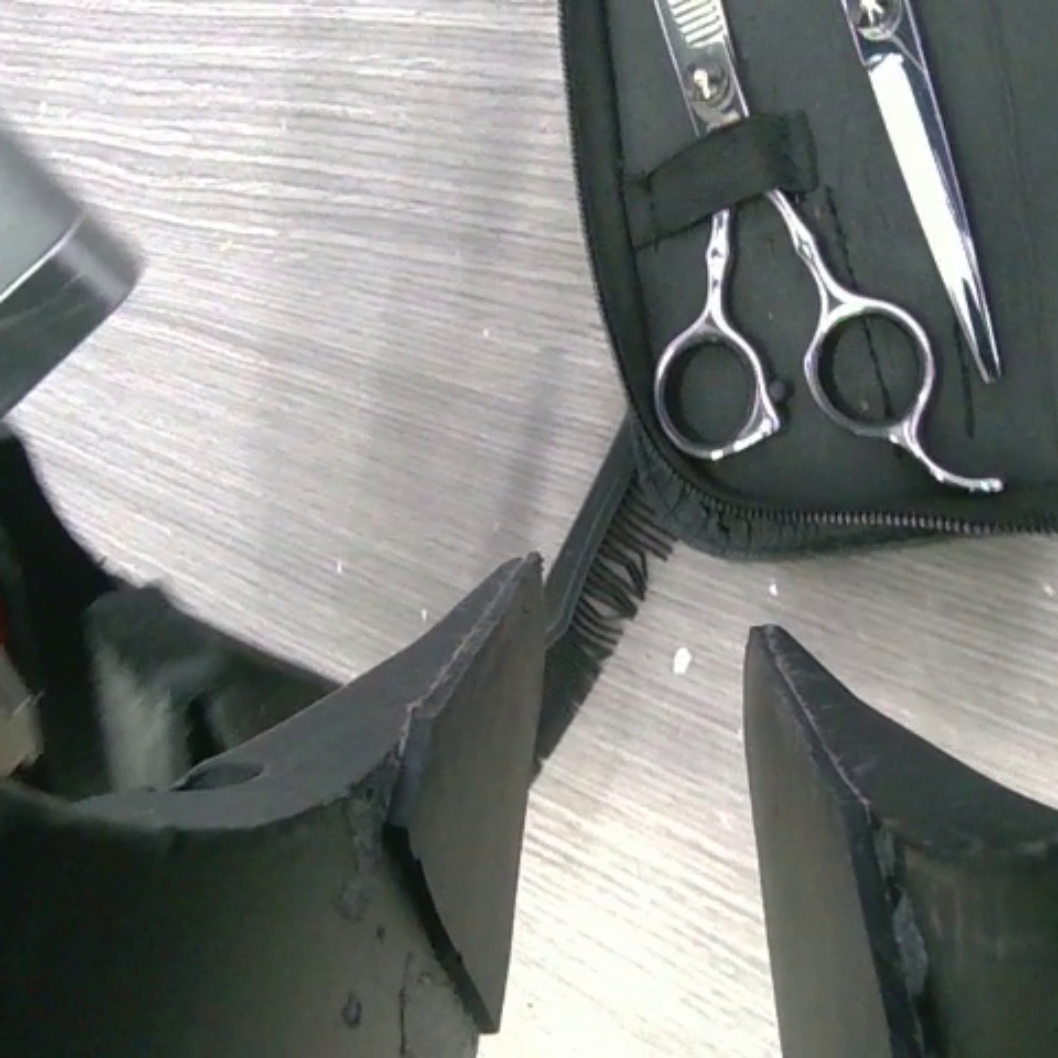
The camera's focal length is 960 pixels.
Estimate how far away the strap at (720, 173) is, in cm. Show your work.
True size ≈ 4.3 cm
Opposite edges: (626, 205), (812, 143)
Size in pixels = √((812 - 626)² + (205 - 143)²) = 196 px
Distance from the camera = focal length · true size / size in pixels = 960 · 4.3 / 196 = 21.1 cm
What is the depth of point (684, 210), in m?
0.203
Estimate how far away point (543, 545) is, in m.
0.240
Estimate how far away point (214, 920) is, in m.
0.049
